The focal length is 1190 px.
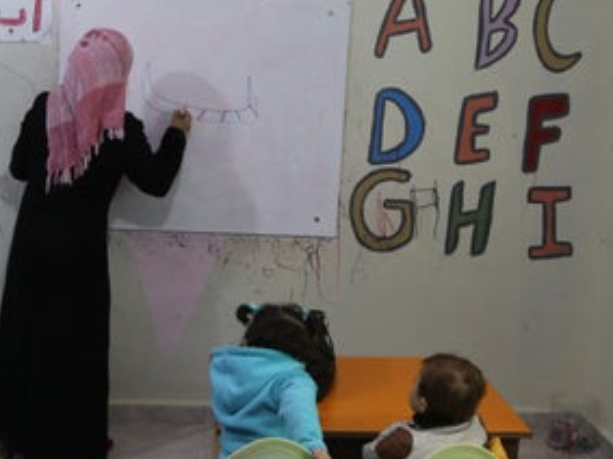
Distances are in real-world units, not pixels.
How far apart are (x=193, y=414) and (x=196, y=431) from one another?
8 centimetres

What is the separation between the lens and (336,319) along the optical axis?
4.52 meters

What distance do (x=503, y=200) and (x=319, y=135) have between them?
73 centimetres

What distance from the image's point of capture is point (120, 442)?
4.33 m

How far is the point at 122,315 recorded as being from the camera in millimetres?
4414

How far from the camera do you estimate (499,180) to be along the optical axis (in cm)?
446

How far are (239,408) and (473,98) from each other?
1.79 metres

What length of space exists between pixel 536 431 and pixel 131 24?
85.2 inches

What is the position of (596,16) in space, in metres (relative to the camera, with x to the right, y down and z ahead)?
(1.03, -0.76, 4.39)

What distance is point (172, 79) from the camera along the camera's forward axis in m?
4.22

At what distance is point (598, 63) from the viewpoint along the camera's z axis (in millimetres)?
4434

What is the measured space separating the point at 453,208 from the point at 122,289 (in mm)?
1265

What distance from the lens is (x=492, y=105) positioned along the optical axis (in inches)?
173

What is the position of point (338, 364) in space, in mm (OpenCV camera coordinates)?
(95, 405, 3560)

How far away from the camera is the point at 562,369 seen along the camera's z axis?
15.3 feet

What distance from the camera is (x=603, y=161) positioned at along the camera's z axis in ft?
14.8

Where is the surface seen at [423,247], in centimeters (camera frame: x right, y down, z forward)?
(43, 7, 449)

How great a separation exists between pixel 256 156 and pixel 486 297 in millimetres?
1029
